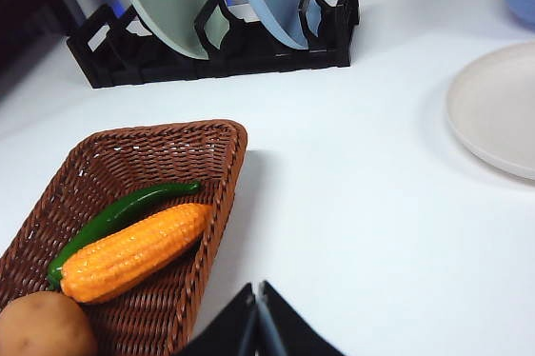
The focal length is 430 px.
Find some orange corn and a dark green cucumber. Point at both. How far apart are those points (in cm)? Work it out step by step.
Orange corn: pixel (137, 253), depth ≈ 35.1 cm
Dark green cucumber: pixel (112, 221), depth ≈ 40.7 cm
Gap in the image plane ≈ 4.7 cm
Depth gap = 40.7 − 35.1 = 5.6 cm
Straight-line distance = √(gap in the image plane² + depth gap²) = √(4.7² + 5.6²) = 7.3 cm
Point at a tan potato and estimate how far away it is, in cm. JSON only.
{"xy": [43, 335], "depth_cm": 30.6}
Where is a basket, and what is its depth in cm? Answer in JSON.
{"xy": [217, 141], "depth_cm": 43.0}
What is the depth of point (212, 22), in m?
0.640
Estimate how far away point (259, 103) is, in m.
0.553
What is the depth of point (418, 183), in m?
0.399
